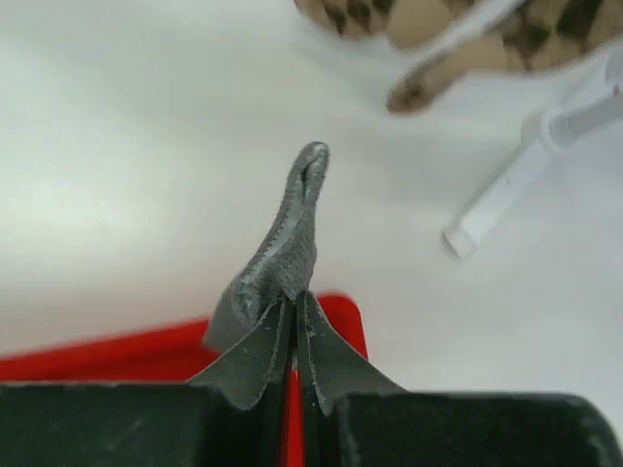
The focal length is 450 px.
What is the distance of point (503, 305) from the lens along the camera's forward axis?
0.450 meters

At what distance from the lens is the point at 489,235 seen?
450 millimetres

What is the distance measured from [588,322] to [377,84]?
0.347 m

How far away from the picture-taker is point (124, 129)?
0.349 meters

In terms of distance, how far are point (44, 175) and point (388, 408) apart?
36.3 centimetres

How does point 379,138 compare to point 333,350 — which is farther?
point 379,138

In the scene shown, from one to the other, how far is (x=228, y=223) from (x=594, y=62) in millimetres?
474

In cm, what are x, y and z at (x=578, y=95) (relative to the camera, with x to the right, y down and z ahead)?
(29.5, -15.2, 49.4)

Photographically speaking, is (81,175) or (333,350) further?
(81,175)

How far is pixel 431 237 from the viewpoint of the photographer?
431 millimetres

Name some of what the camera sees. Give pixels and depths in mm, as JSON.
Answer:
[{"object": "checkered socks", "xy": [454, 5], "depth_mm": 234}]

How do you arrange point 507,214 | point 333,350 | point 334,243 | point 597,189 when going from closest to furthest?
point 333,350 < point 334,243 < point 507,214 < point 597,189

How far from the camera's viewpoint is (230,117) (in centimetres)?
37.8

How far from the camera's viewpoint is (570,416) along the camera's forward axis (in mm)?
33

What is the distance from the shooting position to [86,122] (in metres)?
0.341

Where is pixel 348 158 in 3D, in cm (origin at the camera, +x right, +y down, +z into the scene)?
(3.4, -6.9, 41.1)

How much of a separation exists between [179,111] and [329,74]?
14.2 cm

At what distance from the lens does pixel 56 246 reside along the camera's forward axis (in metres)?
0.325
